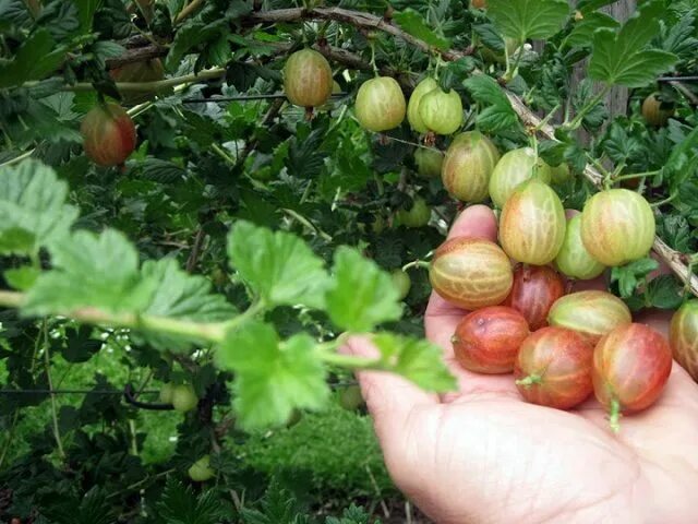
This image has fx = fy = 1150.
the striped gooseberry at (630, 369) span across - 21 mm.
